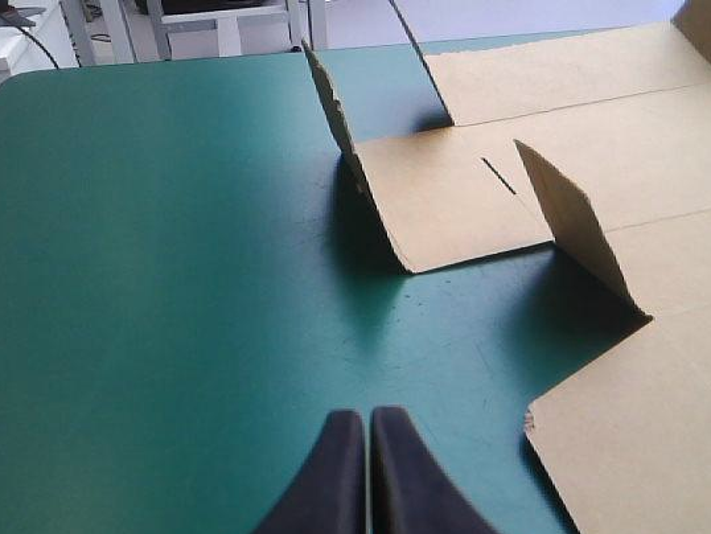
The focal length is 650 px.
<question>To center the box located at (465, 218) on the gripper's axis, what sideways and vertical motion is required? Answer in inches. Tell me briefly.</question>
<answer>It's 3.0 inches to the right and 1.9 inches down.</answer>
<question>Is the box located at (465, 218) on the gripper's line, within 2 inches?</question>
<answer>No</answer>
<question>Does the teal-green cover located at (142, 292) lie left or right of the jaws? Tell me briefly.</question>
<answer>The answer is left.</answer>
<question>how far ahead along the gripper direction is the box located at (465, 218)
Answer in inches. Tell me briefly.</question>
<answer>It's 13.7 inches.</answer>
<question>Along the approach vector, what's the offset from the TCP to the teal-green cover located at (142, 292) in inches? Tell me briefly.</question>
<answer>Close to 11.4 inches.</answer>
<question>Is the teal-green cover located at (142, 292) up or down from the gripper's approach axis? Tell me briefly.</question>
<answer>The gripper should go down.</answer>
